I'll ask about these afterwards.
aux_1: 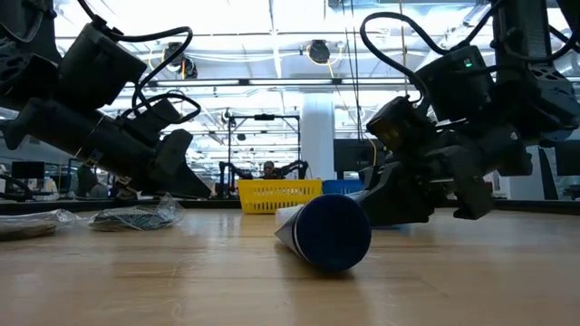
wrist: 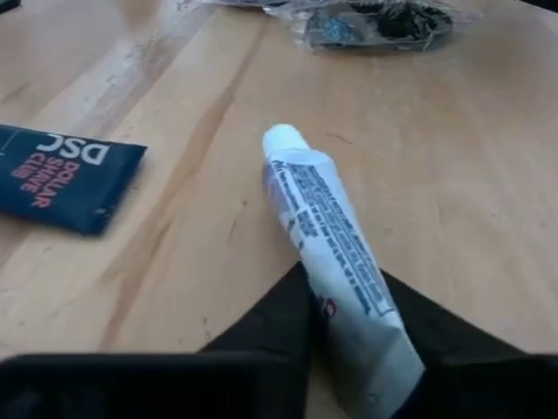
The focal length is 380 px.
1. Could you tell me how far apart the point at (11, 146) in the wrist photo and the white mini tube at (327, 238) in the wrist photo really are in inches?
about 5.0 inches
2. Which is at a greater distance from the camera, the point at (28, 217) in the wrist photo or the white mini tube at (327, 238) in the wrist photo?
the point at (28, 217) in the wrist photo
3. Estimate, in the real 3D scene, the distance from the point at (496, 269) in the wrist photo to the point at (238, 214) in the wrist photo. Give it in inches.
about 3.3 inches
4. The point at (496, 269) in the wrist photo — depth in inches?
about 4.4 inches
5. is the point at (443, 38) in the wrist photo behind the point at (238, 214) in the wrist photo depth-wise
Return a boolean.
true
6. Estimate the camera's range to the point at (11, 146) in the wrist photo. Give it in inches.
about 5.5 inches
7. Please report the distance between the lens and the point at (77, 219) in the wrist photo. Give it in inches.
about 4.9 inches
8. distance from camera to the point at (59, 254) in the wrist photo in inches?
about 4.7 inches
